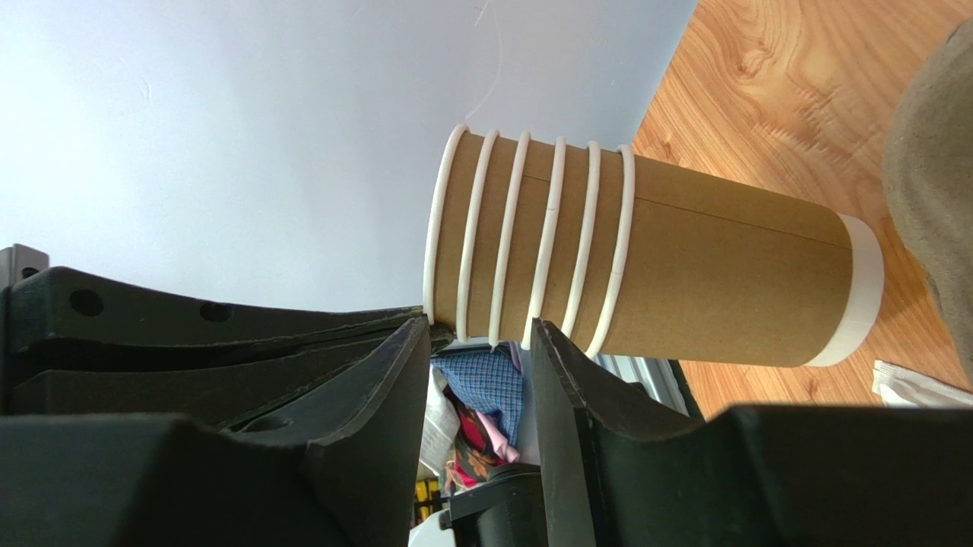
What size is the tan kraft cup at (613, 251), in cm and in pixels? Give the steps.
Actual span ≈ 15.6 cm
Endpoints: (429, 227), (881, 286)
Span in the image = √((881 - 429)² + (286 - 227)²) = 456 px
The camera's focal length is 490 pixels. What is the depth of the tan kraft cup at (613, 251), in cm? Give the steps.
Depth = focal length × actual span / span in the image = 490 × 15.6 / 456 = 16.8 cm
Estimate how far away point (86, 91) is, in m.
0.346
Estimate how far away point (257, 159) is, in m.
0.415
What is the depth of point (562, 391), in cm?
8.8
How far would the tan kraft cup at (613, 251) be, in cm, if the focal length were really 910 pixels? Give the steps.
Depth = focal length × actual span / span in the image = 910 × 15.6 / 456 = 31.1 cm
